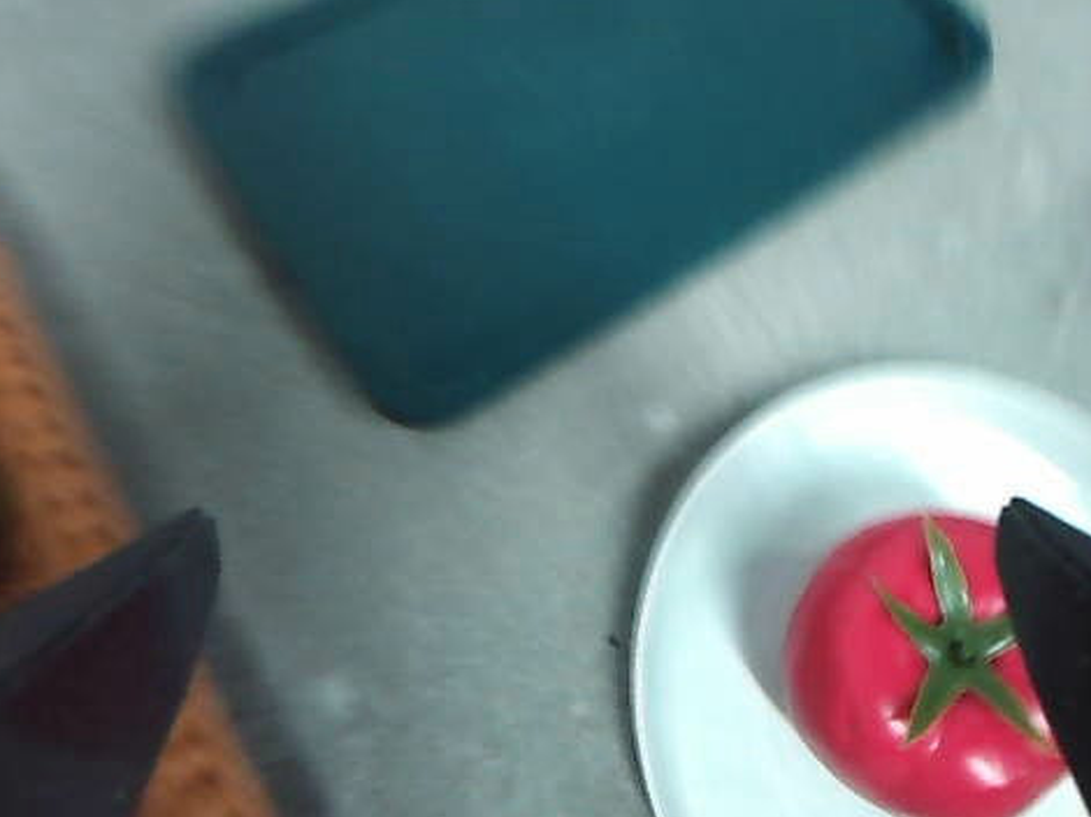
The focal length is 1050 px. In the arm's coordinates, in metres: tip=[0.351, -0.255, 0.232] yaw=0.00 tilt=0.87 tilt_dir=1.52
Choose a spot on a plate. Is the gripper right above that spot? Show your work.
Plate: pixel (864, 446)
Where the gripper would land: (571, 732)
Offset right in the picture ≈ 0.092 m
Offset up in the picture ≈ 0.084 m
Picture right, in the arm's axes = (cos(yaw), sin(yaw)) = (cos(0.00), sin(0.00)) = (1.000, 0.000)
Picture up, in the arm's axes = (-sin(yaw), cos(yaw)) = (0.000, 1.000)
Move = offset right · picture right + offset up · picture up = 0.092 · (1.000, 0.000) + 0.084 · (0.000, 1.000) = (0.092, 0.084) m
Goal = tip + move = (0.351, -0.255) + (0.092, 0.084) = (0.443, -0.171) m
Length of the move = √(0.092² + 0.084²) = 0.125 m
Lined up (within 0.02 m)? 0.125 ≥ 0.02, so no
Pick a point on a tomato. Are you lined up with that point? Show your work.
Tomato: pixel (911, 690)
Where the gripper would land: (571, 732)
Offset right in the picture ≈ 0.085 m
Offset up in the picture ≈ 0.005 m
Picture right, in the arm's axes = (cos(yaw), sin(yaw)) = (cos(0.00), sin(0.00)) = (1.000, 0.000)
Picture up, in the arm's axes = (-sin(yaw), cos(yaw)) = (0.000, 1.000)
Move = offset right · picture right + offset up · picture up = 0.085 · (1.000, 0.000) + 0.005 · (0.000, 1.000) = (0.085, 0.005) m
Goal = tip + move = (0.351, -0.255) + (0.085, 0.005) = (0.436, -0.250) m
Length of the move = √(0.085² + 0.005²) = 0.085 m
Lined up (within 0.02 m)? 0.085 ≥ 0.02, so no
